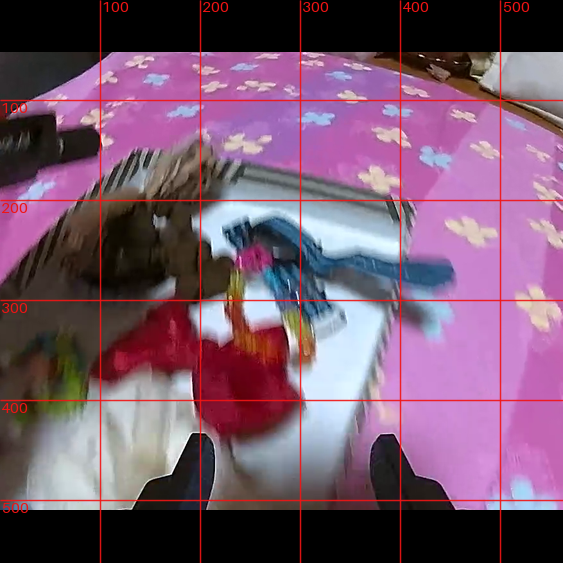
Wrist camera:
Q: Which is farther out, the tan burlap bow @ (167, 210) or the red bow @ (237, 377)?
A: tan burlap bow
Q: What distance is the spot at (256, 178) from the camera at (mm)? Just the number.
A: 280
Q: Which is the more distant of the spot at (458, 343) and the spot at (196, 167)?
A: spot at (196, 167)
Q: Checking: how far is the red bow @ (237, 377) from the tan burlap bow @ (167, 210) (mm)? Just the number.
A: 126
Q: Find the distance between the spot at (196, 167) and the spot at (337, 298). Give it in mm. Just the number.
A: 127
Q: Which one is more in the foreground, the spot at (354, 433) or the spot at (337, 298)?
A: spot at (354, 433)
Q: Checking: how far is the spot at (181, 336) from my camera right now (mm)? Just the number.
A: 199
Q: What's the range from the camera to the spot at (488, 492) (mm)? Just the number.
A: 158
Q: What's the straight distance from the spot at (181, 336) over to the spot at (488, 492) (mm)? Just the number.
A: 179
